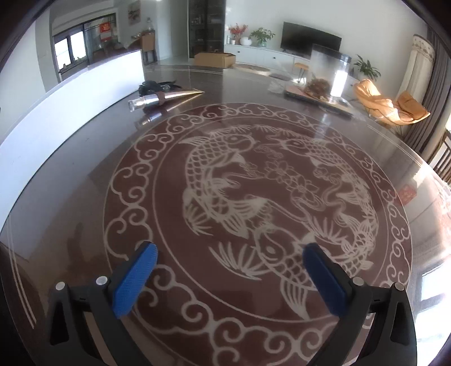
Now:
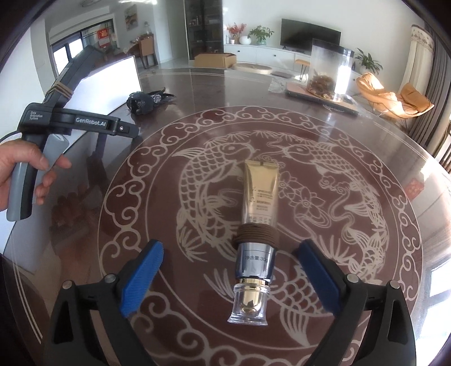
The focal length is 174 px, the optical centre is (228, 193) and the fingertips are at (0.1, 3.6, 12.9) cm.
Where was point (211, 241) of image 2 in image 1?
[216, 217]
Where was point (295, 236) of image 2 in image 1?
[292, 216]
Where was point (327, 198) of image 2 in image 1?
[321, 186]
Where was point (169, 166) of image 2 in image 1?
[175, 152]
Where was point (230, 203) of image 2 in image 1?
[234, 185]
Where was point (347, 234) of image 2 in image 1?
[339, 218]
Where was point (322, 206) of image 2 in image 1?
[316, 192]
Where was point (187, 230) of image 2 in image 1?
[194, 207]
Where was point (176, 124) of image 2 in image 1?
[181, 115]
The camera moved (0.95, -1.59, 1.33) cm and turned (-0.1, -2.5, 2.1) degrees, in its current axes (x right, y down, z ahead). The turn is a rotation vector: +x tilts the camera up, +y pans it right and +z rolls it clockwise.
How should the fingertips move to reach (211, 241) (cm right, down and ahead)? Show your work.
Match in image 1: (216, 217)
Lens distortion: small
With the camera's turn undone = (216, 217) rotated by (0.1, 2.5, -2.1) degrees = (224, 217)
Parallax in y = 217 − 241 = -24 px
Pixels from centre = 217 − 193 = 24 px
Depth = (focal length × move down − pixels from centre × move ahead) / parallax = (174 × (-1.59) − 24 × 1.33) / (-24) = (-276.66 − 31.92) / (-24) = -308.58 / (-24) = 12.9 cm
Right of the camera = (x − centre x) × depth / focal length = (211 − 228) × 12.9 / 174 = -1.3 cm
Down from the camera = (y − centre y) × depth / focal length = (241 − 193) × 12.9 / 174 = 3.6 cm
From the fingertips = (right, down, depth) − fingertips = (-1.3, 3.6, 12.9) − (0.1, 3.6, 12.9) = (-1.4, 0.0, 0.0) cm
Between the fingers? yes
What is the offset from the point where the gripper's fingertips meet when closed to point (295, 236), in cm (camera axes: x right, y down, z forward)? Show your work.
Match in image 1: (292, 216)
Lens distortion: too large to triangulate
Depth ≈ 12.3 cm
Right of the camera ≈ 5.1 cm
Down from the camera ≈ 3.3 cm
From the fingertips = (right, down, depth) − fingertips = (5.1, 3.3, 12.3) − (0.1, 3.6, 12.9) = (5.0, -0.3, -0.6) cm
Between the fingers? maybe
